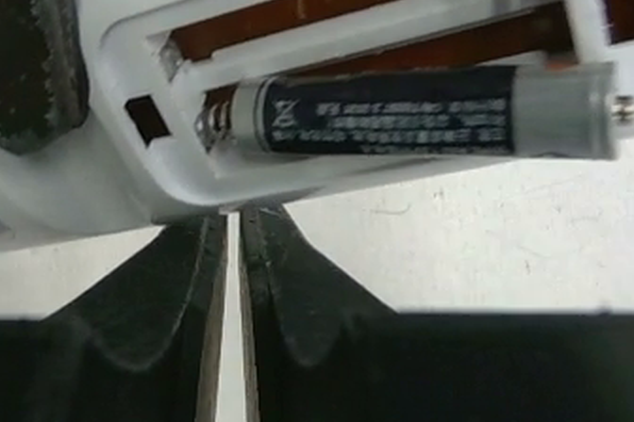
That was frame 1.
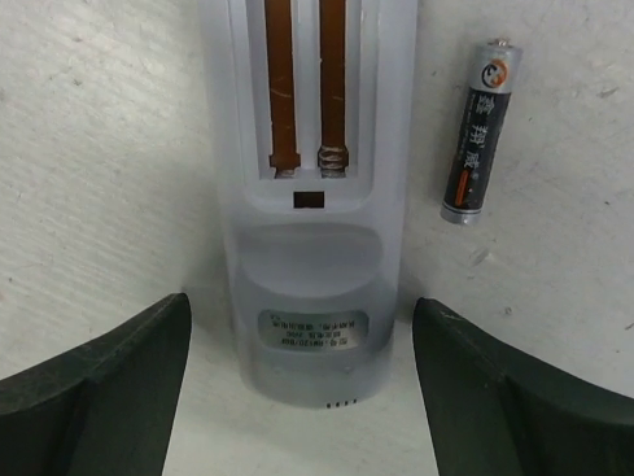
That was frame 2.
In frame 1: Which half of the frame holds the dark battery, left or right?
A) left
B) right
B
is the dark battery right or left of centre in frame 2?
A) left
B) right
B
